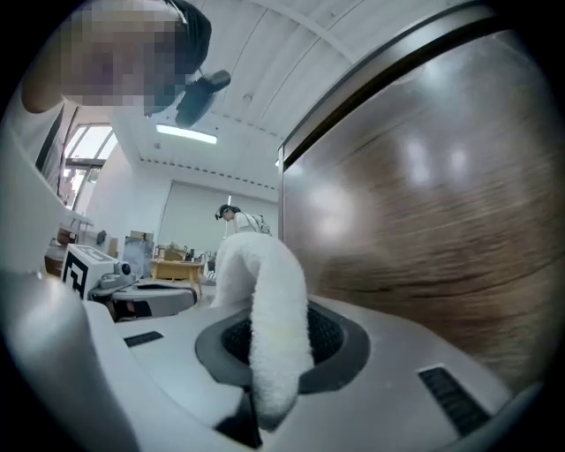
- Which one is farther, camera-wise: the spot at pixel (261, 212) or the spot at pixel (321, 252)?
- the spot at pixel (261, 212)
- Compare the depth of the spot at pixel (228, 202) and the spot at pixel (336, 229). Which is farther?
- the spot at pixel (228, 202)
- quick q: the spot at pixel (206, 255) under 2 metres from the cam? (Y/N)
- N
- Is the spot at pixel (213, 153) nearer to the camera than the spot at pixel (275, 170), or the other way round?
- the spot at pixel (213, 153)
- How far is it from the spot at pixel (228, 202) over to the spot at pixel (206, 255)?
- 1.79 metres
